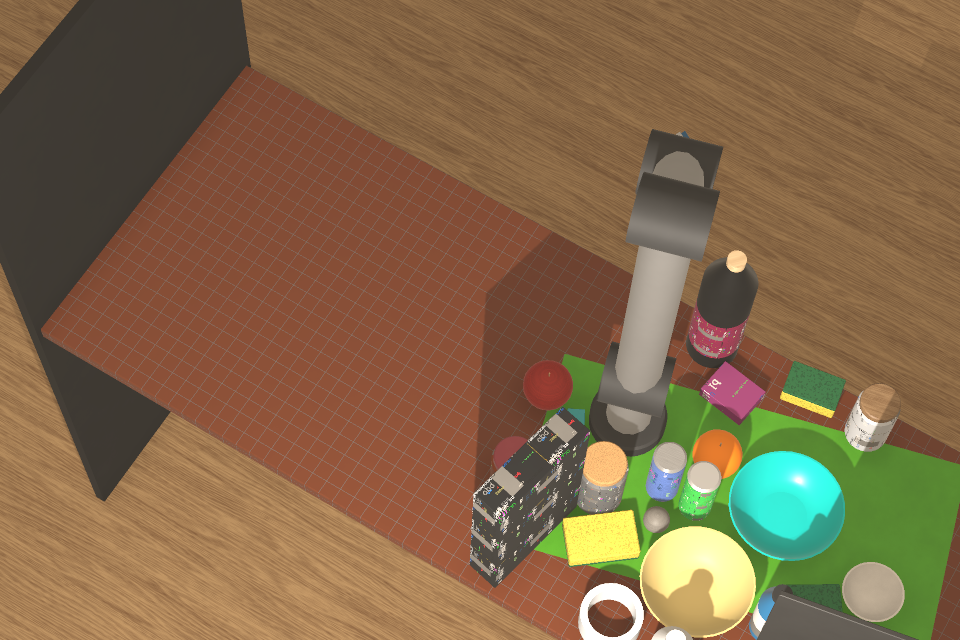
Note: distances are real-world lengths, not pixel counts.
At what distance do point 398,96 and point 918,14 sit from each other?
1202 millimetres

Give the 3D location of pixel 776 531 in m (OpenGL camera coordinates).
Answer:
(0.475, -0.339, -3.306)

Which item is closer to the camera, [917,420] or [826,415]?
[826,415]

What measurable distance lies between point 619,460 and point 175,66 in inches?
38.44

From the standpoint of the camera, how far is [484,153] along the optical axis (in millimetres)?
4514

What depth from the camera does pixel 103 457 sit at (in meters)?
4.012

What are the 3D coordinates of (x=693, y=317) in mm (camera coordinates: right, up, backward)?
(347, 4, -3353)

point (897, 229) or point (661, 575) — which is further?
point (897, 229)

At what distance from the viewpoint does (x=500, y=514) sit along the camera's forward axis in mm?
2971

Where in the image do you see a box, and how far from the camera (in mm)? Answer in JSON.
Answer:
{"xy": [732, 393], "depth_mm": 3383}

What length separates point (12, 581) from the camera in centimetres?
407.0

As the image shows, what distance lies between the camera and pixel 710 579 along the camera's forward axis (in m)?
3.268

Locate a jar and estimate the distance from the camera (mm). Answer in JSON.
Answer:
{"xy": [603, 478], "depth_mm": 3191}

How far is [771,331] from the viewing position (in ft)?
14.250

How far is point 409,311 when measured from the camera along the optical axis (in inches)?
136.41

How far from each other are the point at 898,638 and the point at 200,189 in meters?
1.454

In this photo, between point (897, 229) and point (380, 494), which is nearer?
point (380, 494)

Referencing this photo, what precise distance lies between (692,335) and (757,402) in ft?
0.503

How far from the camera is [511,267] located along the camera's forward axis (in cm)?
350.5
